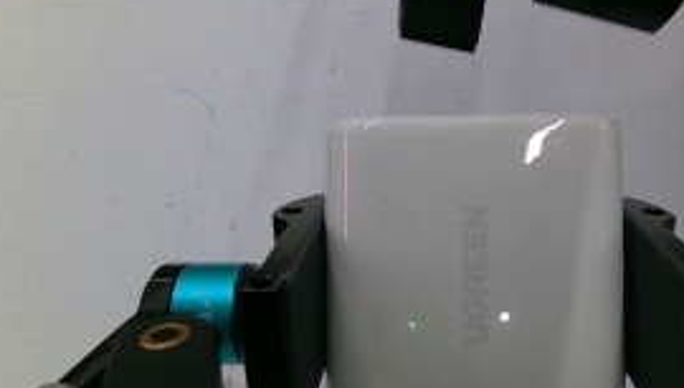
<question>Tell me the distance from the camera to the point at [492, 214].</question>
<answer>Approx. 7.5 centimeters</answer>
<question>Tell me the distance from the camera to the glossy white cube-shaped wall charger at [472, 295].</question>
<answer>Approx. 7.6 centimeters</answer>
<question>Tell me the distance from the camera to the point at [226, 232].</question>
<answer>Approx. 28.1 centimeters</answer>
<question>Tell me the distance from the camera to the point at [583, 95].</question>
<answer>Approx. 26.6 centimeters</answer>
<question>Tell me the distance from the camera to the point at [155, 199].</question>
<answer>Approx. 30.2 centimeters</answer>
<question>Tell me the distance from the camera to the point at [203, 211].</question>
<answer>Approx. 29.0 centimeters</answer>
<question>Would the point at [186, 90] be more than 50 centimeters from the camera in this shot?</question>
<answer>No</answer>
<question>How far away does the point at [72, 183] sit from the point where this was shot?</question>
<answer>Approx. 32.1 centimeters</answer>
